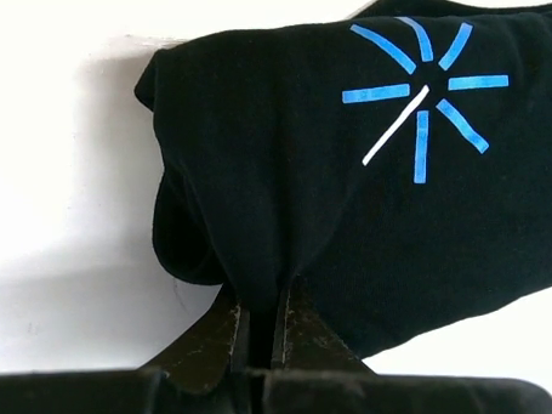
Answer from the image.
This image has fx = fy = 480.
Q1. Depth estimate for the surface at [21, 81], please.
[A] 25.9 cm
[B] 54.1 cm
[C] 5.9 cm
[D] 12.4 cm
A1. D

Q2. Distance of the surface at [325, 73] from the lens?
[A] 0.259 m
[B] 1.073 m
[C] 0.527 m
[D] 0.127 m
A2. D

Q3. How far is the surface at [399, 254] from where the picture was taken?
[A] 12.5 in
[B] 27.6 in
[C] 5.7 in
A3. C

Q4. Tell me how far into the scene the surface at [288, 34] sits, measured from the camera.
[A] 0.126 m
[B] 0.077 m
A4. A

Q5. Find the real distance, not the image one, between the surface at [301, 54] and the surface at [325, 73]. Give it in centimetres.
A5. 0.8 cm.

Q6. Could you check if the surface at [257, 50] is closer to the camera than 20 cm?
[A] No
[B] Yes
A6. B

